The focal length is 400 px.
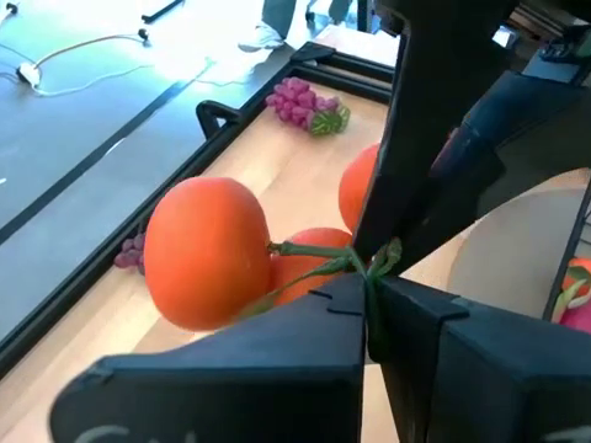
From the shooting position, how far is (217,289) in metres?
0.12

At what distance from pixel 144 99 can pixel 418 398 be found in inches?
90.89

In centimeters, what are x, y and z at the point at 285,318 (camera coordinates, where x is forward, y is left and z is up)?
(6.5, 0.2, -1.6)

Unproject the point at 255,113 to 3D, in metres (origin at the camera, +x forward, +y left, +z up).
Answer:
(0.654, 0.063, 0.174)

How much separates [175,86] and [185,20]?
0.68 metres

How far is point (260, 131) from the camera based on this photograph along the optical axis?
639 millimetres

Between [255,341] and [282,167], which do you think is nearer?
[255,341]

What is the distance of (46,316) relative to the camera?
45.8 centimetres

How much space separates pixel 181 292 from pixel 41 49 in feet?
9.74

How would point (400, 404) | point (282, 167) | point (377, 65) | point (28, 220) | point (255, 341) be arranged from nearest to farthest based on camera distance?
point (255, 341) → point (400, 404) → point (282, 167) → point (377, 65) → point (28, 220)

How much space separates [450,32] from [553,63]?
2.8 cm

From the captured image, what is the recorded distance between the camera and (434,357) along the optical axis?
6.8cm

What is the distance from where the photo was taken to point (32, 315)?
0.46 meters

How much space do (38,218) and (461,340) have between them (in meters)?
1.97

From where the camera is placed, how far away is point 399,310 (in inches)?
3.34

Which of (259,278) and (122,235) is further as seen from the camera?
(122,235)

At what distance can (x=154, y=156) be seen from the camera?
187.3cm

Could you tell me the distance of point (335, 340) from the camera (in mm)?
55

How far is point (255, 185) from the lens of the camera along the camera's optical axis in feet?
1.86

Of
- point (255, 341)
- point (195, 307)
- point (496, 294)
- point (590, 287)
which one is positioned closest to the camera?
point (255, 341)

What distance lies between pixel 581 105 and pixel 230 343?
0.10 metres

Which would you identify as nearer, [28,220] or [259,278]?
[259,278]

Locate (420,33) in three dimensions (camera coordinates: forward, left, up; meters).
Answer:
(0.093, -0.030, 0.045)
